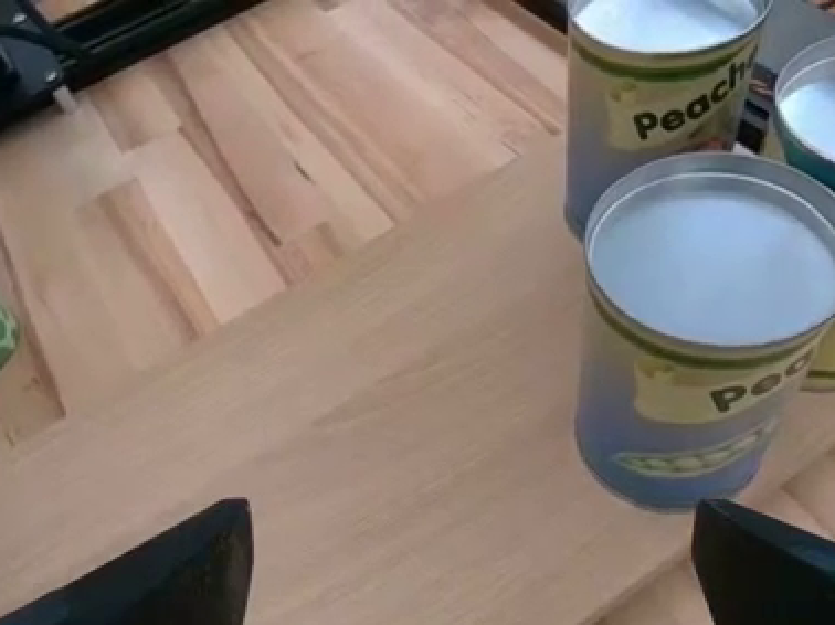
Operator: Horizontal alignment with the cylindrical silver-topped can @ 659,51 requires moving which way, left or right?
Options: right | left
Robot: right
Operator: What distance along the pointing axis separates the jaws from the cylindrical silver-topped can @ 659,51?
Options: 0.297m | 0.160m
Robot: 0.160m
